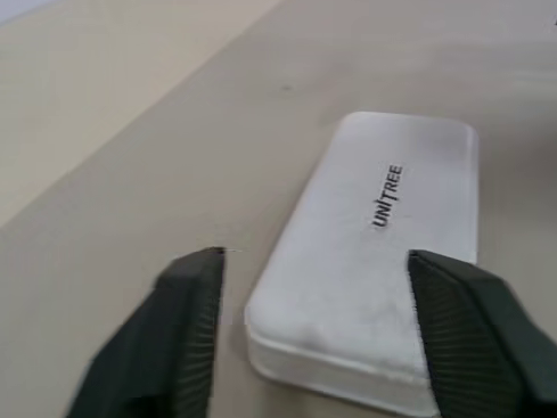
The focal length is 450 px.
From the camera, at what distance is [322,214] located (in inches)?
8.51

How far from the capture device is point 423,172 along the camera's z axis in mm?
240

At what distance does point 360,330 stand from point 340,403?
3.4cm

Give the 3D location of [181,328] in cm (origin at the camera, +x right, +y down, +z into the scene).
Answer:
(-1.5, 1.8, 6.8)

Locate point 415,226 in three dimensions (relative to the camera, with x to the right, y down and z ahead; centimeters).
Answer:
(6.3, 0.8, 20.6)

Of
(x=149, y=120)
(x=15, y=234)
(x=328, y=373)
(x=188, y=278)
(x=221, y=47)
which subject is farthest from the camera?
(x=221, y=47)

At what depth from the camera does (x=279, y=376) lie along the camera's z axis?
17.6cm

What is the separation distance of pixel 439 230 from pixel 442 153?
0.07 metres

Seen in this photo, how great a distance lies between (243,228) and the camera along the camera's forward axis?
258 mm

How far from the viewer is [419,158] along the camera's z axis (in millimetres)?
250

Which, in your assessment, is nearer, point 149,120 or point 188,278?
point 188,278

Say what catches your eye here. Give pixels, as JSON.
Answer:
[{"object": "case", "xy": [378, 256]}]

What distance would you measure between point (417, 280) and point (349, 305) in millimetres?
75

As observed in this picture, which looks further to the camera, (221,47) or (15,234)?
(221,47)

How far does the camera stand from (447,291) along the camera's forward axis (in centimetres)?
7.9

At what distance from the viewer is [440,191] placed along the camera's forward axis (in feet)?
0.74

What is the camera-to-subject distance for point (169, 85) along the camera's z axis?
1.477 feet
